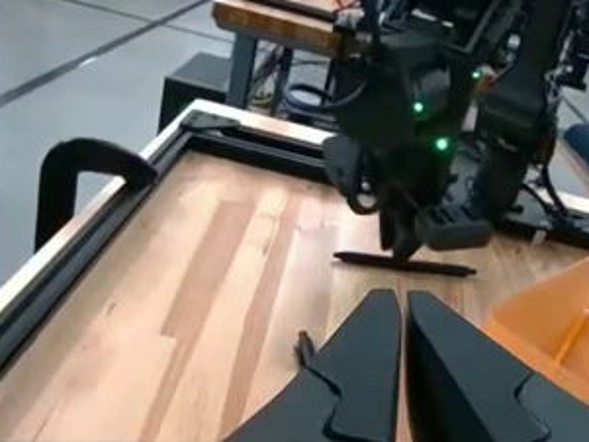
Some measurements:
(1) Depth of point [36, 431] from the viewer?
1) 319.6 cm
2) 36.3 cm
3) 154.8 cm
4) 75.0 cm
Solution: 2
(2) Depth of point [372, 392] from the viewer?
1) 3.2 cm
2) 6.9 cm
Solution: 2
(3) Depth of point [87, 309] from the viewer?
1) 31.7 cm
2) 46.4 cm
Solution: 2
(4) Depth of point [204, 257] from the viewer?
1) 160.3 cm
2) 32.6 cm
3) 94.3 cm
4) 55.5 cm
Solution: 4
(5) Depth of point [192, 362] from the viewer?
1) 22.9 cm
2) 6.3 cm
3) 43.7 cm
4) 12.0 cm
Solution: 3
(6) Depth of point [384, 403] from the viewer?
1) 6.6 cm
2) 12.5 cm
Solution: 1
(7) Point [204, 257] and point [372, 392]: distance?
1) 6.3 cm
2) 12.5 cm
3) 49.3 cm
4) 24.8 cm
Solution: 3
